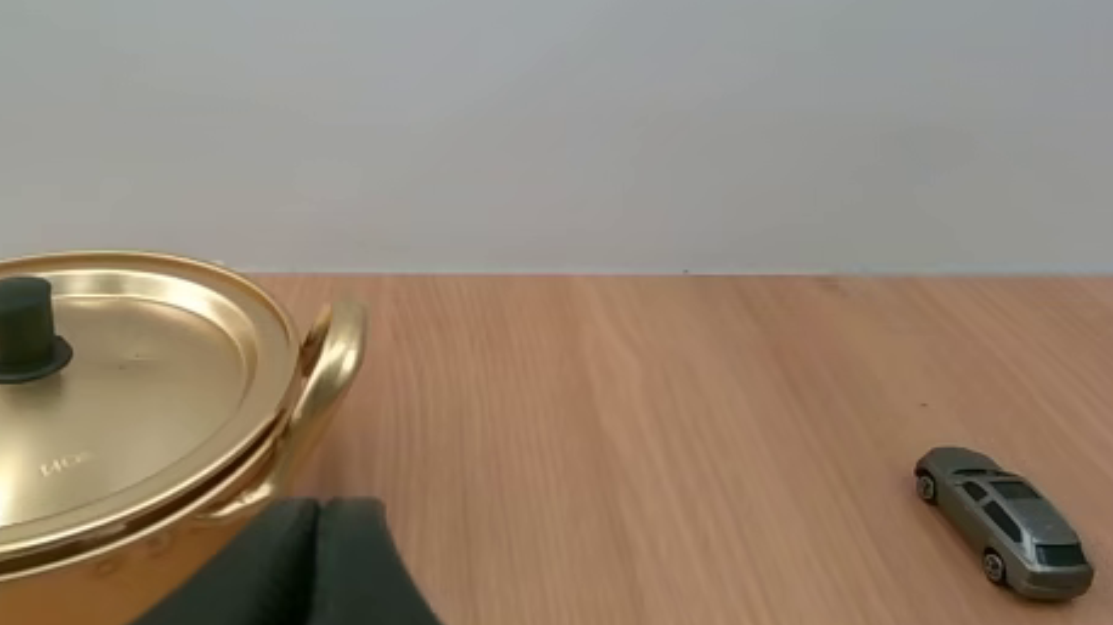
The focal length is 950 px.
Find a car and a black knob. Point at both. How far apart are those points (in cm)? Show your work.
Car: pixel (1029, 545), depth ≈ 29.6 cm
Black knob: pixel (13, 307), depth ≈ 27.0 cm
Offset across the image ≈ 31.8 cm
Depth offset = 29.6 − 27.0 = 2.6 cm
Straight-line distance = √(offset across the image² + depth offset²) = √(31.8² + 2.6²) = 31.9 cm
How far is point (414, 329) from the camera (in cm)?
45.5
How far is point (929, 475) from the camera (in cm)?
33.7
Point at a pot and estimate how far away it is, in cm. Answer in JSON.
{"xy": [3, 453], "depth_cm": 25.0}
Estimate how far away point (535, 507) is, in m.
0.343
